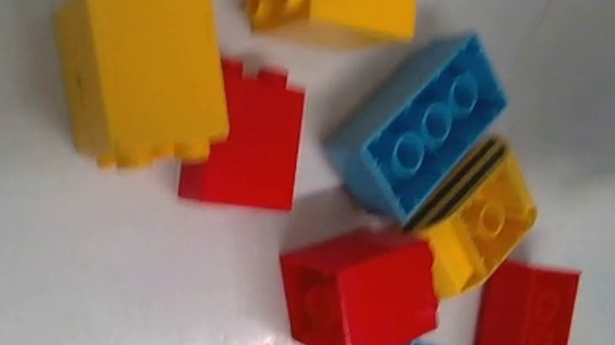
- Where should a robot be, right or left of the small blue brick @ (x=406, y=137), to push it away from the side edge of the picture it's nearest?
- right
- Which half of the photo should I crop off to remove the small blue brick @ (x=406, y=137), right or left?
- right
